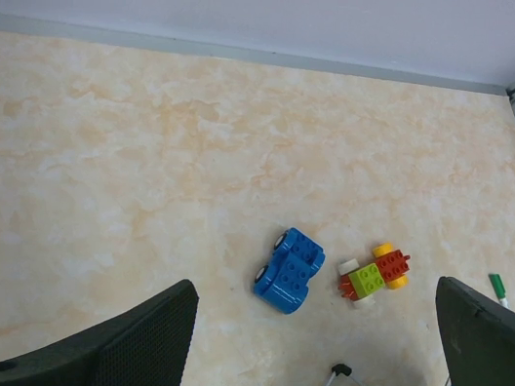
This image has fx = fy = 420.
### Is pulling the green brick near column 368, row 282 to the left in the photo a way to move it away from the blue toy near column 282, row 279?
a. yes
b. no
b.

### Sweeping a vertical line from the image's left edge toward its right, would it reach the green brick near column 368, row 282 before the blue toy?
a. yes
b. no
b.

